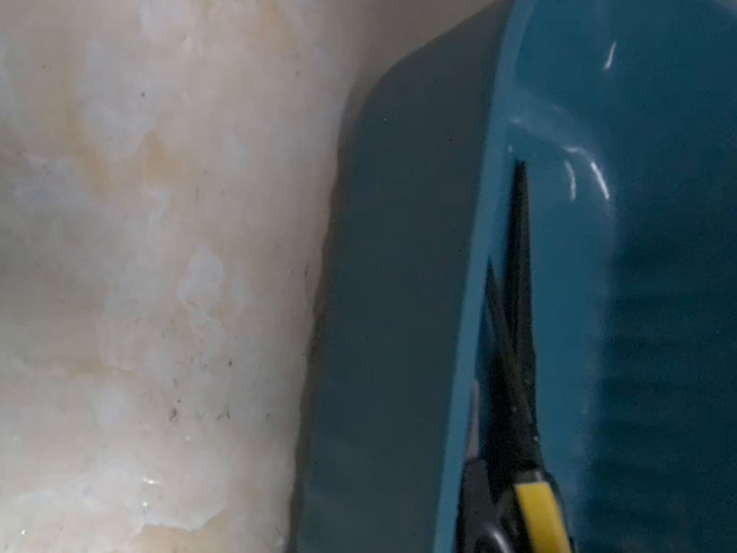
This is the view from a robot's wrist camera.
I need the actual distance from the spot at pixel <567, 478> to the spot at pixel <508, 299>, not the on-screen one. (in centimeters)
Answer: 8.1cm.
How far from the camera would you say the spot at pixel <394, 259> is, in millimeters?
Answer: 169mm.
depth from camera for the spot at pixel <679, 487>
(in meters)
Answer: 0.258m.
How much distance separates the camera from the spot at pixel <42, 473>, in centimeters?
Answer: 13.6cm.
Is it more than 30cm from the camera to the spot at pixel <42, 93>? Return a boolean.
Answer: False
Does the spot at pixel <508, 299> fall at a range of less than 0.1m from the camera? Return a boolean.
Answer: False
